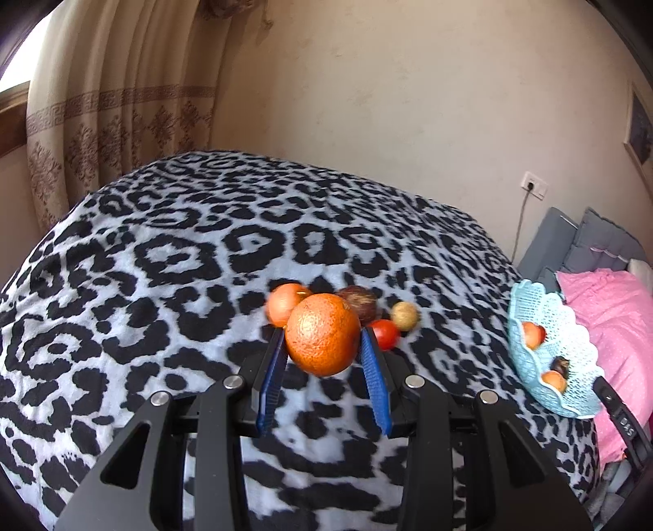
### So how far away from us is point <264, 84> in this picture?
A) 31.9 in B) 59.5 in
A) 31.9 in

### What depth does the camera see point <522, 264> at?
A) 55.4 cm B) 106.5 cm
B) 106.5 cm

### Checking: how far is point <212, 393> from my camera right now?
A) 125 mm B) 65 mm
B) 65 mm

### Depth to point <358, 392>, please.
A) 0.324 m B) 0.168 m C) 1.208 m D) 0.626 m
B) 0.168 m

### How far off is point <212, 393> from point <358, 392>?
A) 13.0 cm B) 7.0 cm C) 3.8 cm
A) 13.0 cm

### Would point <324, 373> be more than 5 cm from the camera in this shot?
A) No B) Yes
B) Yes

